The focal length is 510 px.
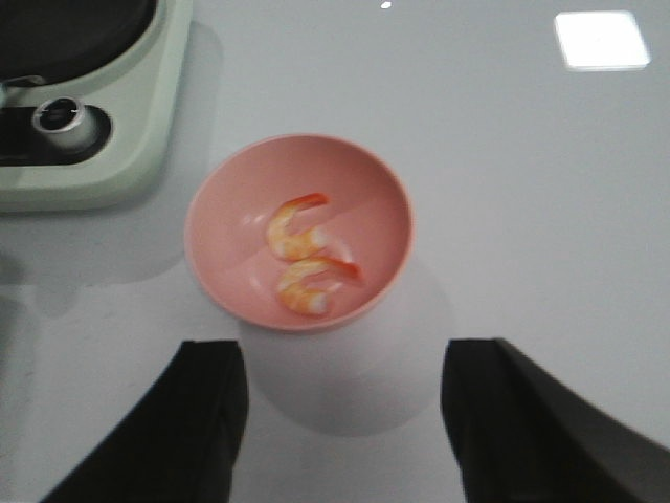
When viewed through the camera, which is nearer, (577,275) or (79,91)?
(577,275)

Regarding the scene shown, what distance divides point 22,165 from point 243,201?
14.3 cm

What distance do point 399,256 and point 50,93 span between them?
0.877 ft

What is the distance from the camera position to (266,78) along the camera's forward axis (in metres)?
0.441

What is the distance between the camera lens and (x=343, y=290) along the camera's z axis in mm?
328

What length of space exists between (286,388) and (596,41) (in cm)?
37.6

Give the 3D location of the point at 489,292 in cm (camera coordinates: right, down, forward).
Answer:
(10.1, 3.4, 33.1)

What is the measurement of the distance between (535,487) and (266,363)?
0.853 ft

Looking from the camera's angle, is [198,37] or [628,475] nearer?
[628,475]

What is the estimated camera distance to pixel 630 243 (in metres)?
0.341

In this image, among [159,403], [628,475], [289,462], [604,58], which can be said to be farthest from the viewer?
[604,58]

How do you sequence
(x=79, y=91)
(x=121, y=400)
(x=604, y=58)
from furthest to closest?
(x=604, y=58) → (x=79, y=91) → (x=121, y=400)

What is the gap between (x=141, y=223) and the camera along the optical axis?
0.378 m

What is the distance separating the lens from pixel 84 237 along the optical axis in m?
0.375

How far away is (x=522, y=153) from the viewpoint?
383mm

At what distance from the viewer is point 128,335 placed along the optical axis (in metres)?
0.336

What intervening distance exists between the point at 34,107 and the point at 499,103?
341 mm

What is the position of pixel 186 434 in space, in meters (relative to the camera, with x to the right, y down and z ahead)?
(-0.027, 0.036, 0.096)

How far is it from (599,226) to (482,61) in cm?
17.2

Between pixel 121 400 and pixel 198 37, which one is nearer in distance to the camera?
pixel 121 400

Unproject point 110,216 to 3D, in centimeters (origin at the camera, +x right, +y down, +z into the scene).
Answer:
(-16.3, -1.7, 38.3)

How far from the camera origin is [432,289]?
13.17 inches

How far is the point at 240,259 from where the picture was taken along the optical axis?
0.338 meters
